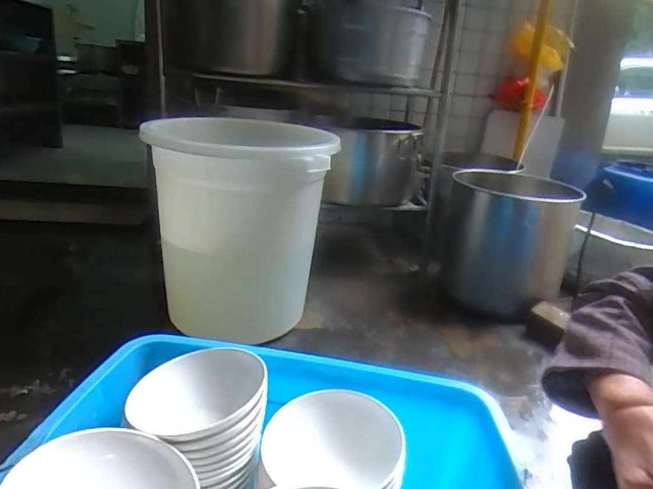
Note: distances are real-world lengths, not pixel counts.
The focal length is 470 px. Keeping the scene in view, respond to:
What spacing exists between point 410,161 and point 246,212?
3.161 ft

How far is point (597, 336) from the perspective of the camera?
1.730ft

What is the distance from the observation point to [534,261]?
156.6 centimetres

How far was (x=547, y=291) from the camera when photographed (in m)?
1.587

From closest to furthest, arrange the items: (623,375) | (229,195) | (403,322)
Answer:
(623,375), (229,195), (403,322)

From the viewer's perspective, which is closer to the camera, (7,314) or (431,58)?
(7,314)

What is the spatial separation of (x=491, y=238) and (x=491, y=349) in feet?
1.366

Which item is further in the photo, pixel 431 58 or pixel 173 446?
pixel 431 58

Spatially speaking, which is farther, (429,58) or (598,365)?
(429,58)

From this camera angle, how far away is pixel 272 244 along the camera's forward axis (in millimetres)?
1205

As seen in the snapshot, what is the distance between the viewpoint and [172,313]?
4.437 feet

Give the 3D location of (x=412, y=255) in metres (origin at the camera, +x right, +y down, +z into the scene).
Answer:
(0.372, 0.045, 2.030)

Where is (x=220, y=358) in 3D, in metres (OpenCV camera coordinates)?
(-0.162, 0.172, 0.731)

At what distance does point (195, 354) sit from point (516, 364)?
900mm

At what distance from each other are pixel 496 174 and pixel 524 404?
982 millimetres

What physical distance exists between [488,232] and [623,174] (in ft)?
3.168

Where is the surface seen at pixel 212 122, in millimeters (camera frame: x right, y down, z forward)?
(-370, -398, 1498)

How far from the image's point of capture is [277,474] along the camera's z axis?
2.150 ft

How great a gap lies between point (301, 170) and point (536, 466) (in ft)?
2.774

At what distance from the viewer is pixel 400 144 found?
1.766 meters

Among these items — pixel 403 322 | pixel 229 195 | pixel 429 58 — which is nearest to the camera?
pixel 229 195

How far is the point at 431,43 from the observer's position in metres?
2.168

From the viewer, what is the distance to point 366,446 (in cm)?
65.9
